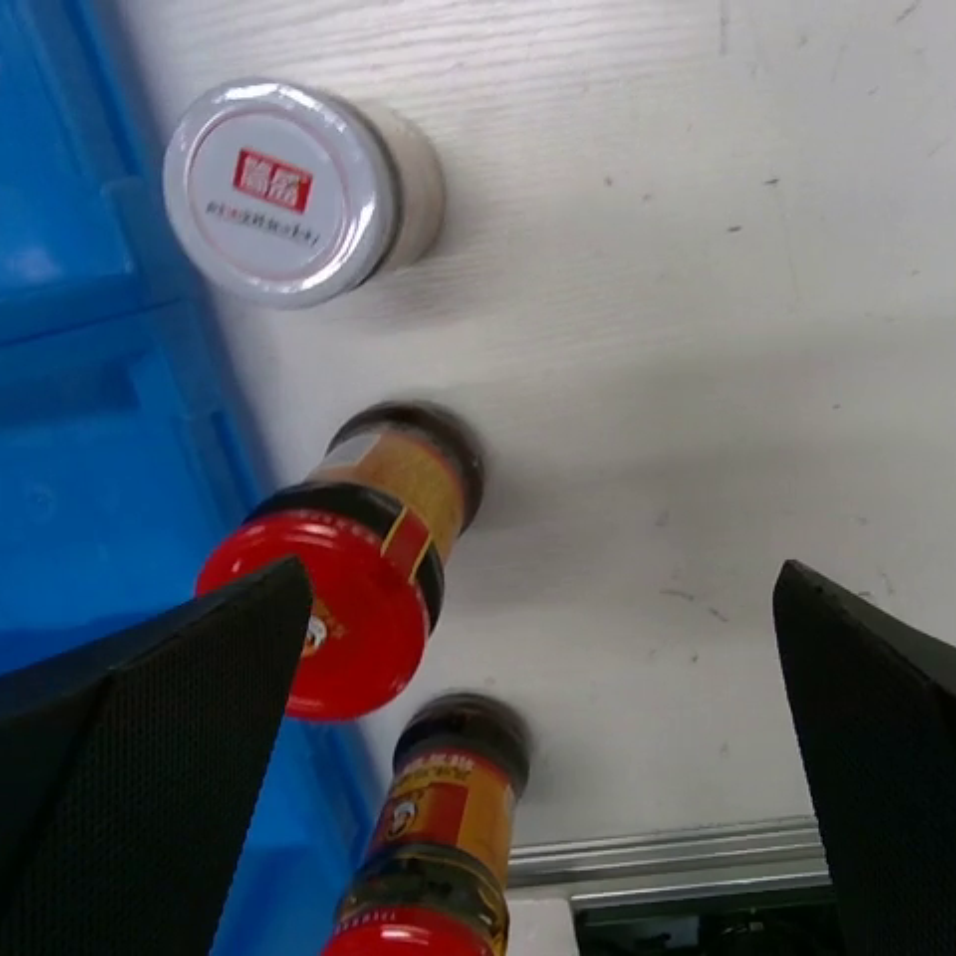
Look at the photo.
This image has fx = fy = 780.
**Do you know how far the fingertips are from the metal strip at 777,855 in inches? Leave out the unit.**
13.6

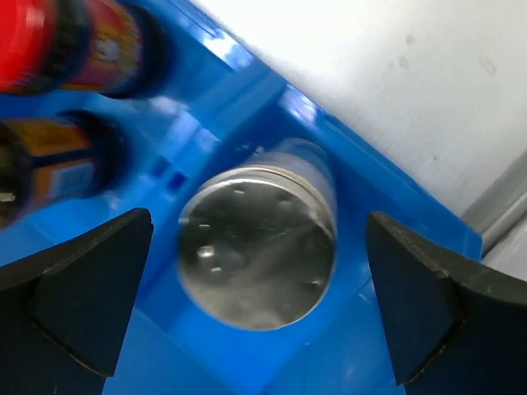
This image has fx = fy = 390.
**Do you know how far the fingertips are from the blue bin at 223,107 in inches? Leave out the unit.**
2.4

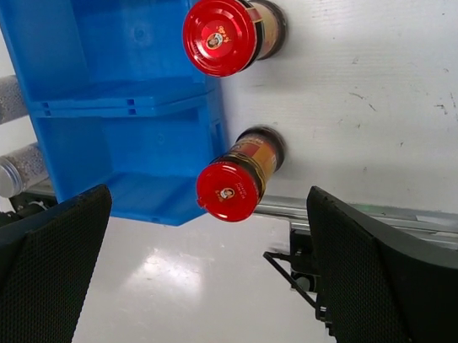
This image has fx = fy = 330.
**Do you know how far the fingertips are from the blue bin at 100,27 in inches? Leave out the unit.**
16.4

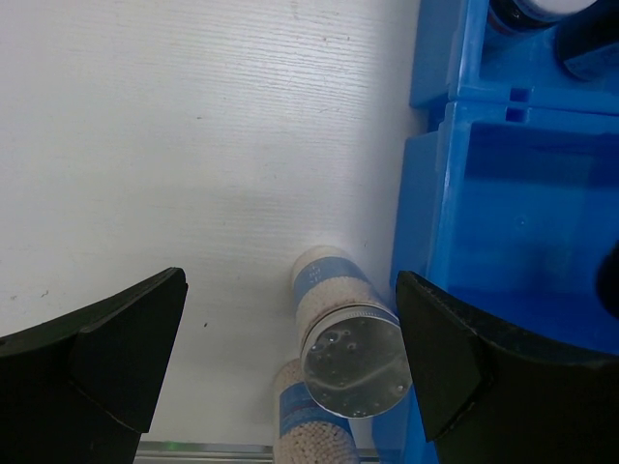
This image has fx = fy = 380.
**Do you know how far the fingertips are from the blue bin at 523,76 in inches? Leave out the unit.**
11.3

